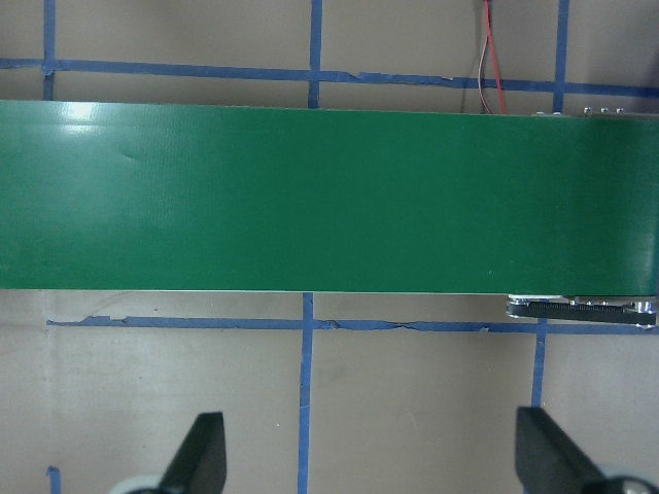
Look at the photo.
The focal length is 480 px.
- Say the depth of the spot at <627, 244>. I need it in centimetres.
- It's 40.2 centimetres away.
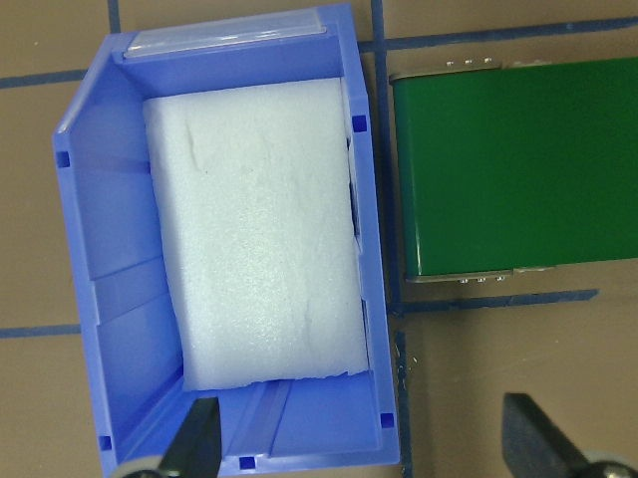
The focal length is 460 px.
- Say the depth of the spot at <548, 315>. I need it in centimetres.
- It's 42.0 centimetres away.
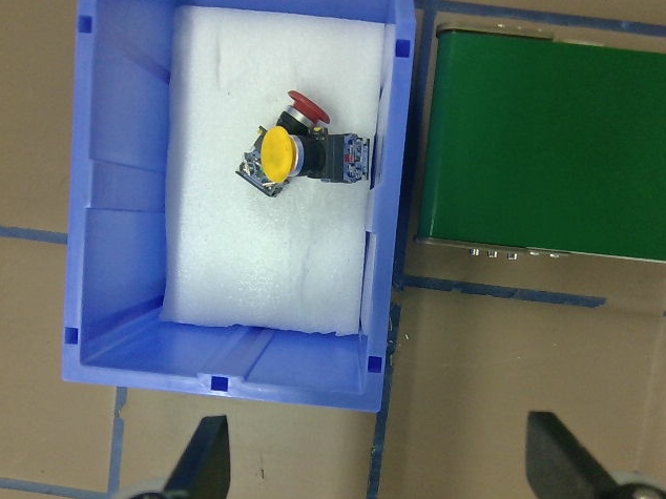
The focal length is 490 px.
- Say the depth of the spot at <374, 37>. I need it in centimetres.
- It's 39.2 centimetres away.
